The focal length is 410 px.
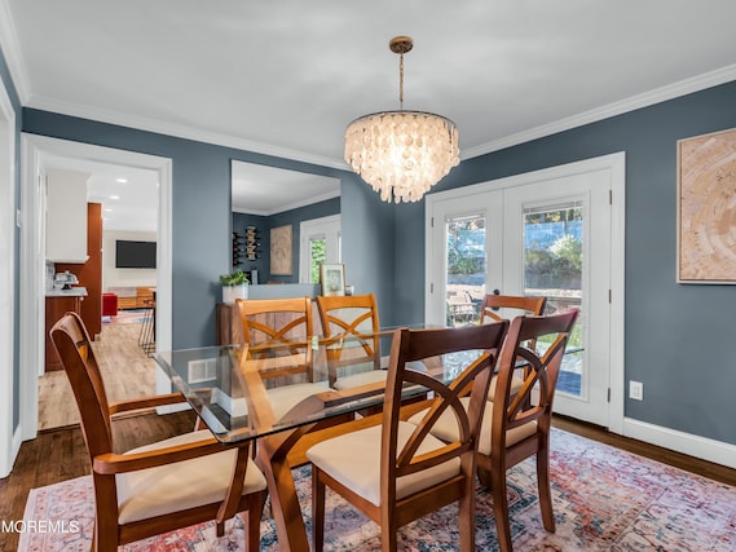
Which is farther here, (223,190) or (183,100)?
(223,190)

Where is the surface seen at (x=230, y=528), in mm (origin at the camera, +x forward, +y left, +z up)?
(1812, 609, -1119)

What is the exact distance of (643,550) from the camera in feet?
5.60

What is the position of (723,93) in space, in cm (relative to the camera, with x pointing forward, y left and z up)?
(249, -214, 110)

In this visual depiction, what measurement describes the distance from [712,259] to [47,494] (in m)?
3.94

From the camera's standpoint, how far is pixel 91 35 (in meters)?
2.08

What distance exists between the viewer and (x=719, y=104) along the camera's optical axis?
250 centimetres

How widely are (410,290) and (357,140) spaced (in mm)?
2596

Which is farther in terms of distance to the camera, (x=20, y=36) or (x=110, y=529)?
(x=20, y=36)

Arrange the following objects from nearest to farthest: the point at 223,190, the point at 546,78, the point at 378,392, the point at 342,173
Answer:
1. the point at 378,392
2. the point at 546,78
3. the point at 223,190
4. the point at 342,173

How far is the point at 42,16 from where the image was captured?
1.93 metres

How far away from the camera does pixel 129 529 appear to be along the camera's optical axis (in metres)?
1.16

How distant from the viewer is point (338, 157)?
13.6 ft

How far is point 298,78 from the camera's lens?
2518mm

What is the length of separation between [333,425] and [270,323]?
64.5 inches

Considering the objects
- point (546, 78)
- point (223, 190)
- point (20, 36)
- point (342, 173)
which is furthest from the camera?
point (342, 173)

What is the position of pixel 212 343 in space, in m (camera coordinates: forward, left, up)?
(3.49, 1.33, -0.57)

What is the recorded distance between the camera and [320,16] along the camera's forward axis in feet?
6.34

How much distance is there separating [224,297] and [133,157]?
1307mm

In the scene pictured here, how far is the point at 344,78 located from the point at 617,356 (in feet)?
8.78

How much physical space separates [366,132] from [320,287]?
7.52 feet

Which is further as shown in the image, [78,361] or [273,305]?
[273,305]

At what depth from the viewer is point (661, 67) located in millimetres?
2432
